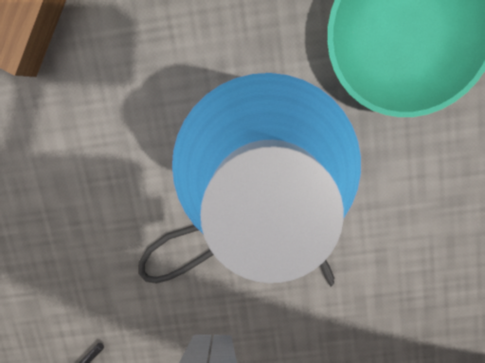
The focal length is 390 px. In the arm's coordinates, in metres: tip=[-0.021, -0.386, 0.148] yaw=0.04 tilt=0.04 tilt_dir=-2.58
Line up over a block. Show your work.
Block: pixel (26, 33)
Spot straight below the gripper: (232, 227)
Offset right in the image ≈ -0.115 m
Offset up in the image ≈ 0.119 m
Image right, in the arm's axes = (cos(yaw), sin(yaw)) = (cos(0.04), sin(0.04)) = (0.999, 0.040)
Image up, in the arm's axes = (-sin(yaw), cos(yaw)) = (-0.040, 0.999)
Move = offset right × image right + offset up × image up = -0.115 × (0.999, 0.040) + 0.119 × (-0.040, 0.999) = (-0.120, 0.114) m
Goal = tip + move = (-0.021, -0.386) + (-0.120, 0.114) = (-0.141, -0.272) m
Length of the move = √((-0.120)² + 0.114²) = 0.166 m
Lined up already (within 0.02 m)? 0.166 ≥ 0.02, so no
